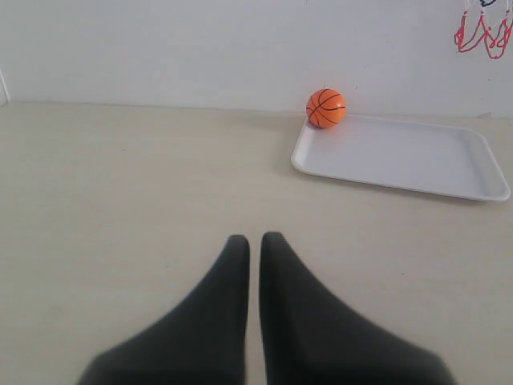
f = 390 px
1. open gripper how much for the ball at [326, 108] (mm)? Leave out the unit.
59
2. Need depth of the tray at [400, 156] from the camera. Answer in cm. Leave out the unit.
55.2
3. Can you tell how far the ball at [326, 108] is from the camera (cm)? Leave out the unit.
59.6
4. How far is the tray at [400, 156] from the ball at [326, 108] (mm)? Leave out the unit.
128
